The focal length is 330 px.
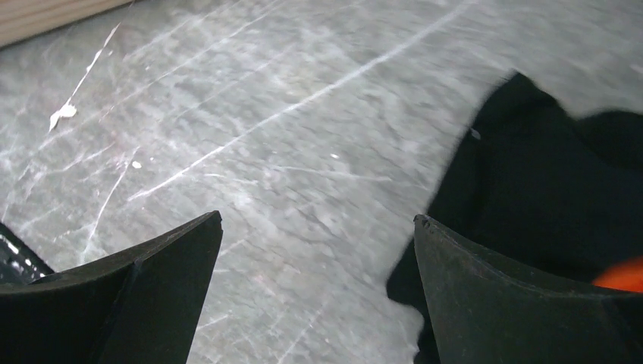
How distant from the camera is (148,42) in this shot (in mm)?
272

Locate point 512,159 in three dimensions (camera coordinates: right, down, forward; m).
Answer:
(0.118, -0.013, 0.208)

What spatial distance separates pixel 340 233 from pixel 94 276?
0.20 metres

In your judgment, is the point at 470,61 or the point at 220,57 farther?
the point at 220,57

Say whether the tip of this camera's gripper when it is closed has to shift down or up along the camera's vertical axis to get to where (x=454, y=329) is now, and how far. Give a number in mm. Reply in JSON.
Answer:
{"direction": "down", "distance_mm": 27}

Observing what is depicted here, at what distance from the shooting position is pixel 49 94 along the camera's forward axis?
11.36 inches

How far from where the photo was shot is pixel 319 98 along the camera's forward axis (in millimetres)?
256

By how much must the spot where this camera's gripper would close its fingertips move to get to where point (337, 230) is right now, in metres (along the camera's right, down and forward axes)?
(0.013, 0.021, 0.114)

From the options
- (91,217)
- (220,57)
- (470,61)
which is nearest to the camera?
(470,61)

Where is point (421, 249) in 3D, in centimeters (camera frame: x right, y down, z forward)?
(3.9, 2.8, 13.5)

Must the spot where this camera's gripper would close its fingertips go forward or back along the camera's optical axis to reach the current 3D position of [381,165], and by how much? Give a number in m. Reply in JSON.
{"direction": "forward", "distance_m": 0.105}

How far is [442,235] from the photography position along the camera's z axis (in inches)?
4.46

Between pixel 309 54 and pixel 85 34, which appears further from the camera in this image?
pixel 85 34

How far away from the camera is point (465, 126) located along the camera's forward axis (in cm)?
24.3

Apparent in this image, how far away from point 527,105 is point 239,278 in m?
0.25

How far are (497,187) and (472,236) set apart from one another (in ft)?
0.12

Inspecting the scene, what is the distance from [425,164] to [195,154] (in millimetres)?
187

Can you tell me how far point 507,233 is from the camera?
19.3 centimetres

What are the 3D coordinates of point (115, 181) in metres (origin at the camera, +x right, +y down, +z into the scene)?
(-0.186, 0.001, 0.286)

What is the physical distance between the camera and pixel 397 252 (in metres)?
0.26

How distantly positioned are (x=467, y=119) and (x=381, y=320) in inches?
6.70

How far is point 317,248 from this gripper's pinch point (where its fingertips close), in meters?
0.12

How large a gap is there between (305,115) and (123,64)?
16.4 centimetres

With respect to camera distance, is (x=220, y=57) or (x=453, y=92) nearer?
(x=453, y=92)

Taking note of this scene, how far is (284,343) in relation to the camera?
277 mm

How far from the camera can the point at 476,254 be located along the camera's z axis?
95mm

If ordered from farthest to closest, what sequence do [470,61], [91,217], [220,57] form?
[91,217], [220,57], [470,61]
